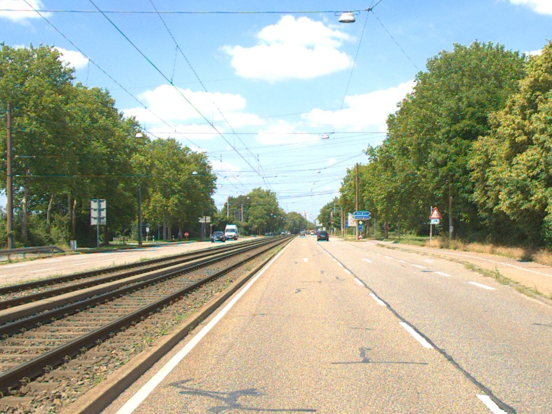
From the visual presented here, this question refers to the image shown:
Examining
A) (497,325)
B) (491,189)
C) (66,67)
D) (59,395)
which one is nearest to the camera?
(59,395)

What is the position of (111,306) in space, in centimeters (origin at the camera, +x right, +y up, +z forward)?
(-355, -207, 1668)

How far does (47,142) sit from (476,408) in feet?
203

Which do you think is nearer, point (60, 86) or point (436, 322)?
point (436, 322)

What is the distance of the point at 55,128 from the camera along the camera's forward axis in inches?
2633

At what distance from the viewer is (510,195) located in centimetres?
3520

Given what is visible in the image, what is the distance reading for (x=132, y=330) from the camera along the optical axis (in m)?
12.3

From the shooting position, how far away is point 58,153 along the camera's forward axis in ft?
222

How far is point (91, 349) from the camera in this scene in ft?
32.5

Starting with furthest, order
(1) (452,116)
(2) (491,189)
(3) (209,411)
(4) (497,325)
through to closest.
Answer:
(1) (452,116), (2) (491,189), (4) (497,325), (3) (209,411)

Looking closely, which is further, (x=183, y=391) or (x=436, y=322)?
(x=436, y=322)

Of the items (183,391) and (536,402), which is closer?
(536,402)

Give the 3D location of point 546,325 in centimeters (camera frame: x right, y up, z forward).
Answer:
(484, -202, 1329)

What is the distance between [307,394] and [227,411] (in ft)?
3.35

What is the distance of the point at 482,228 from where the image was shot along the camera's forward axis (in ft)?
186

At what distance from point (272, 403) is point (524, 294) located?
1390 centimetres

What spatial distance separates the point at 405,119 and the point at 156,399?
69.0 meters

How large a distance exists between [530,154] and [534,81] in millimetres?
3595

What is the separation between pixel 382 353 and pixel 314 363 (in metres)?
1.36

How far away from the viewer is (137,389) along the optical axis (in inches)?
304

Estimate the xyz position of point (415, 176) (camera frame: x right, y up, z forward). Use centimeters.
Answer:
(1329, 276, 7155)

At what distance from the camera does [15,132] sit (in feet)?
209

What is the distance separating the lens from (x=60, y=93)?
67380 millimetres
